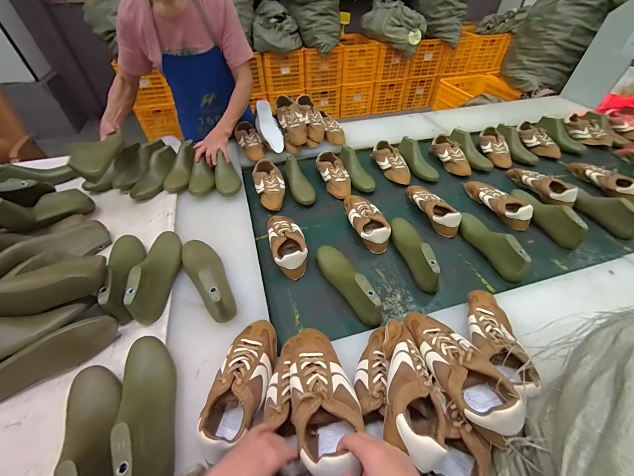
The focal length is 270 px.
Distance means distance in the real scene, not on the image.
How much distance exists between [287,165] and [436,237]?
641mm

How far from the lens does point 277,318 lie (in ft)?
2.281

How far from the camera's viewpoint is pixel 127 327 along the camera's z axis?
635 mm

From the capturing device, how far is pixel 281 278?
2.571 ft

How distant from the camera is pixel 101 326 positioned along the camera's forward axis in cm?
57.2

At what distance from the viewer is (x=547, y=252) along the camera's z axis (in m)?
0.863

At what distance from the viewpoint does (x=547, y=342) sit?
1.710 feet

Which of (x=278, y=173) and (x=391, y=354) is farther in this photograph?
(x=278, y=173)

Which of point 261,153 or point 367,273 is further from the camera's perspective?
point 261,153

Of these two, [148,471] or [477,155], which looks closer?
[148,471]

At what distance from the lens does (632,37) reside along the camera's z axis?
4.498 ft

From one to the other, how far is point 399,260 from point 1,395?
37.45 inches

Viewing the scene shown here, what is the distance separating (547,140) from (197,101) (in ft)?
5.163

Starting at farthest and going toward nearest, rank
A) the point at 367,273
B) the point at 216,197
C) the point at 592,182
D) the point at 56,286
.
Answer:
1. the point at 592,182
2. the point at 216,197
3. the point at 367,273
4. the point at 56,286

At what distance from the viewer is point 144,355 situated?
1.804 ft

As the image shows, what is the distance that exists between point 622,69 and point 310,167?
173.9 cm

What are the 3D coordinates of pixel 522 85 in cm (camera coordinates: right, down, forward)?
(142.0, -105.6, 187.6)

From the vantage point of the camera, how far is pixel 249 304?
2.261ft

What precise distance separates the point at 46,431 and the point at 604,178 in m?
1.805

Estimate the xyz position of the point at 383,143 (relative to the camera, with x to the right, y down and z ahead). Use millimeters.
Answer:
(300, -428, 1229)

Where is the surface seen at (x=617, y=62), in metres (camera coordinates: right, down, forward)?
(1.596, -0.934, 1.441)

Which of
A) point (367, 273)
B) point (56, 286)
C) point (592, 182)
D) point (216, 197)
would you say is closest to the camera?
point (56, 286)

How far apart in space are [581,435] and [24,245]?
1.163 m
